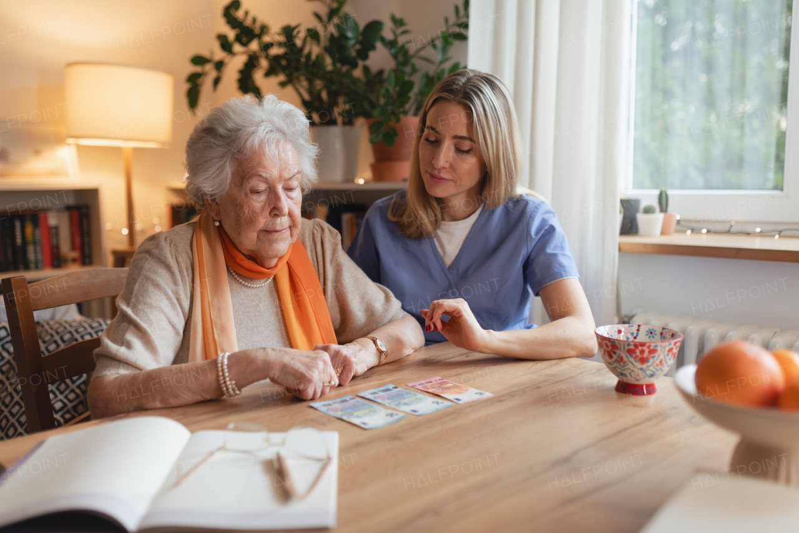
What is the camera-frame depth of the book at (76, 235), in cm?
314.5
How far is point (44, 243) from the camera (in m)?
3.035
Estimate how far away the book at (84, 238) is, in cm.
317.0
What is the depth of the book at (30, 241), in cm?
297.1
